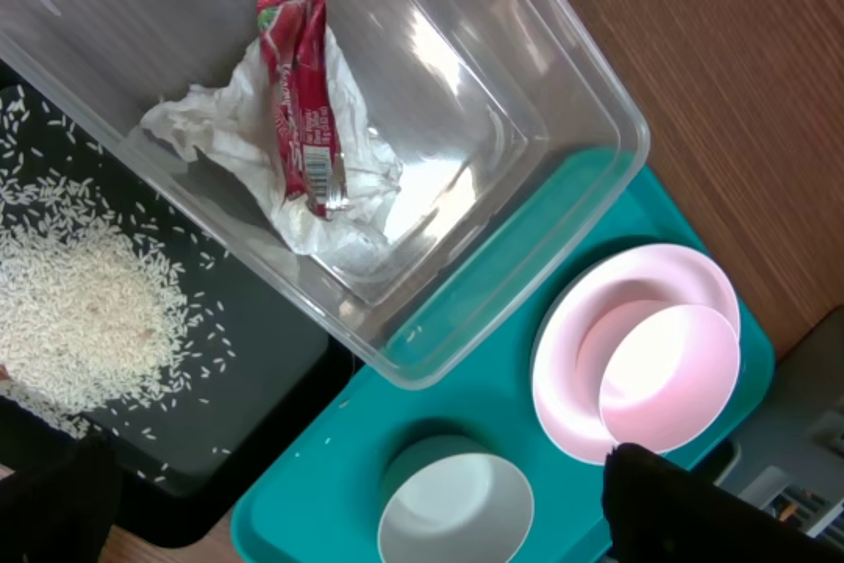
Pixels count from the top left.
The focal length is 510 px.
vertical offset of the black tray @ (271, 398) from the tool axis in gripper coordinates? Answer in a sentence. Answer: It's 6.3 inches down.
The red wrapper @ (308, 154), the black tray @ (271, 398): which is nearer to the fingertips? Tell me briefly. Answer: Looks like the red wrapper.
